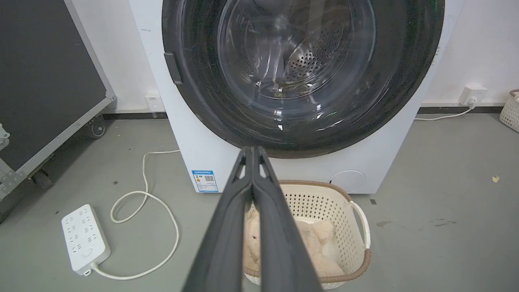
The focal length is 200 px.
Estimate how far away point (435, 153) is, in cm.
81.4
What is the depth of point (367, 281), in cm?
48.7
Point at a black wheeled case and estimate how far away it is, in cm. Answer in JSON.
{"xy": [44, 81], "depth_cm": 72.4}
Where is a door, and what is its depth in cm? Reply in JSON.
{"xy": [202, 97], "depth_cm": 42.8}
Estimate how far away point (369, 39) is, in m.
0.37
